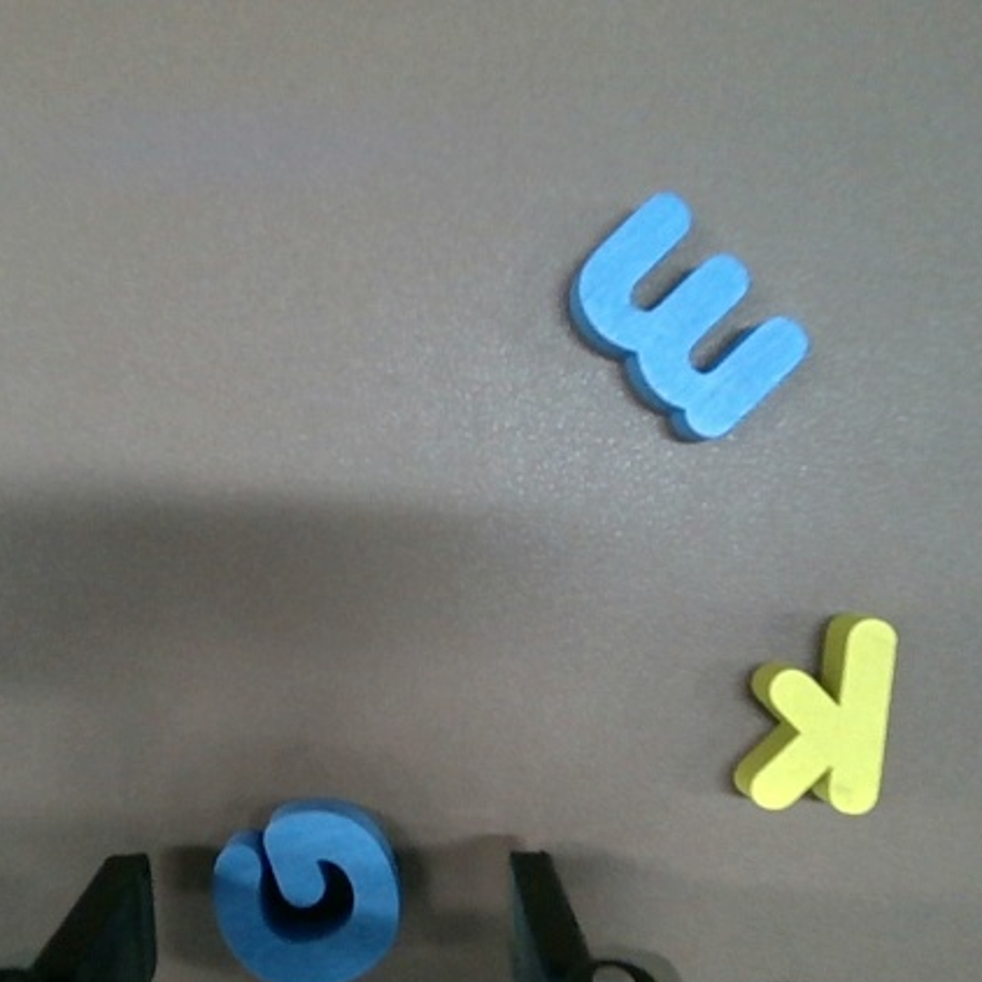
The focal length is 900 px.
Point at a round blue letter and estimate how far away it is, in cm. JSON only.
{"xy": [308, 894], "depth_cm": 15.4}
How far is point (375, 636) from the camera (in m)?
0.156
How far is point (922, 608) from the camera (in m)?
0.156
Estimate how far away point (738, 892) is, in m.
0.159
